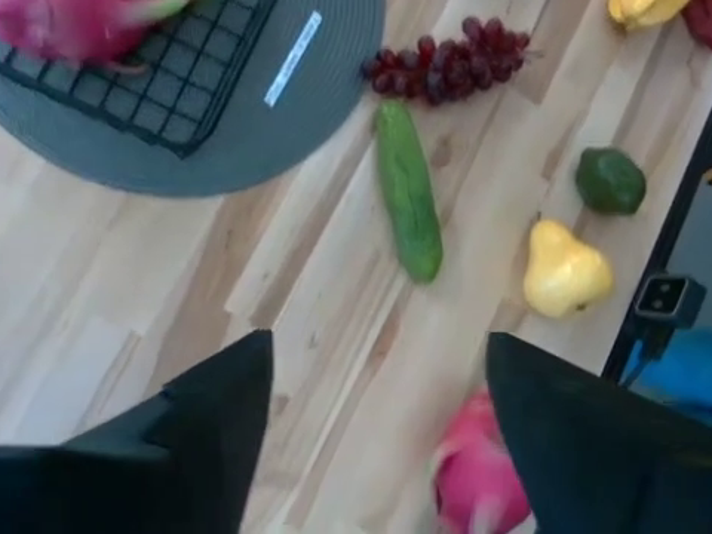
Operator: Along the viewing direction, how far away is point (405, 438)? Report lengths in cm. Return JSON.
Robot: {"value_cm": 43.2}
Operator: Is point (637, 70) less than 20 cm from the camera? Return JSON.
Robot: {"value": false}
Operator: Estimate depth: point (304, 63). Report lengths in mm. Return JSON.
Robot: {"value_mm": 427}
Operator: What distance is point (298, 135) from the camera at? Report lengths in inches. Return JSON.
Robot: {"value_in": 16.6}
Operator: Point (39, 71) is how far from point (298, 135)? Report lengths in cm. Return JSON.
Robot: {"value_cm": 21.2}
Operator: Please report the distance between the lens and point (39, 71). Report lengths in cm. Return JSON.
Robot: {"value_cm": 37.5}
